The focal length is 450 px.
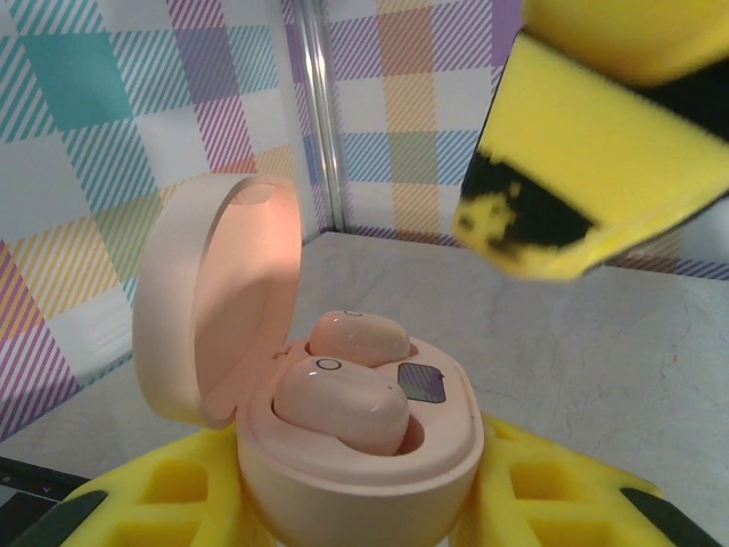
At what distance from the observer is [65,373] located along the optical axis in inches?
19.14

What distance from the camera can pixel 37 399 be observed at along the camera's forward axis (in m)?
0.465

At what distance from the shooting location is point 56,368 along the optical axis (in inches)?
18.80

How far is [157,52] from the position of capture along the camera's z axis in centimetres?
53.1

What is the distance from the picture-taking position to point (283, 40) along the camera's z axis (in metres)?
0.708

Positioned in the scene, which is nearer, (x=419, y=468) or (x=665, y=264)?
(x=419, y=468)

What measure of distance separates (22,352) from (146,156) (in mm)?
253

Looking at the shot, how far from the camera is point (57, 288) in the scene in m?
0.470

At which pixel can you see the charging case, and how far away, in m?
(342, 467), 0.055 m

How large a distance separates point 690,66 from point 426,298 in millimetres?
535

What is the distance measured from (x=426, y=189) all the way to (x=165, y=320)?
74.4 centimetres

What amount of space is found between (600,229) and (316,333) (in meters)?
0.056

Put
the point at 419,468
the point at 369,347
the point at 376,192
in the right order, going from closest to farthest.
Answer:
the point at 419,468
the point at 369,347
the point at 376,192

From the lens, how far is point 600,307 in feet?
1.661

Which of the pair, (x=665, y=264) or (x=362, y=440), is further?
(x=665, y=264)

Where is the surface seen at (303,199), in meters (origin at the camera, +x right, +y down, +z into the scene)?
(-0.098, -0.134, 0.804)

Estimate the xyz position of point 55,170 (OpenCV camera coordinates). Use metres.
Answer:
(-0.311, -0.107, 0.454)

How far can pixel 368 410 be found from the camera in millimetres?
62
